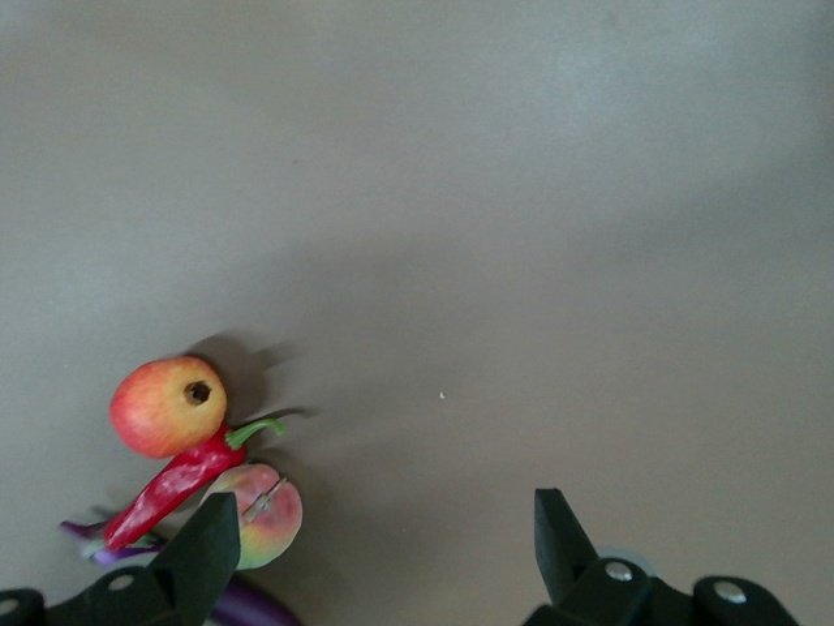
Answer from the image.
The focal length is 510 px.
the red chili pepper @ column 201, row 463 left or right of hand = left
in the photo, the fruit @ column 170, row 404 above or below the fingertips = above
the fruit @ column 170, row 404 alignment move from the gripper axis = 16.2 cm to the left and 2.4 cm down
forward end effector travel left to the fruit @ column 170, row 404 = 18.6 cm
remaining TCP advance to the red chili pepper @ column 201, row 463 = 23.4 cm
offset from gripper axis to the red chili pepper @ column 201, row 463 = 16.4 cm to the left and 8.8 cm down
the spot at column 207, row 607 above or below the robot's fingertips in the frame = below
